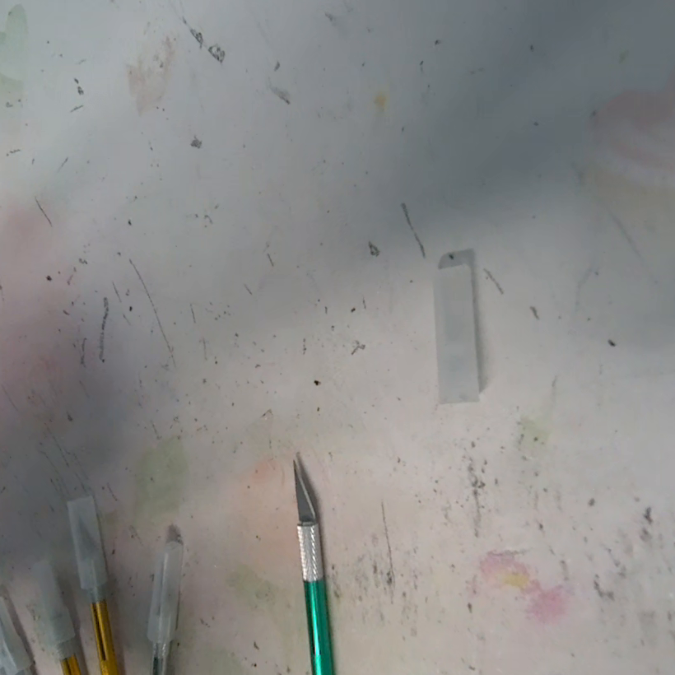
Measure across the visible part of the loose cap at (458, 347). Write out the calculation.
Physical size ≈ 4.7 cm
Edges: (453, 251), (461, 402)
Size in pixels = √((461 - 453)² + (402 - 251)²) = 151 px
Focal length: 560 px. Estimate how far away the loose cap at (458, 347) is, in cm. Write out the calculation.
Distance = focal length × physical size / size in pixels = 560 × 4.7 / 151 = 17.4 cm
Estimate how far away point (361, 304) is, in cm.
20.2
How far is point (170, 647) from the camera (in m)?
0.263
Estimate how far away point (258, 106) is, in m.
0.216
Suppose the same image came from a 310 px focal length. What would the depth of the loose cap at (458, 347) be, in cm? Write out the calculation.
Distance = focal length × physical size / size in pixels = 310 × 4.7 / 151 = 9.6 cm
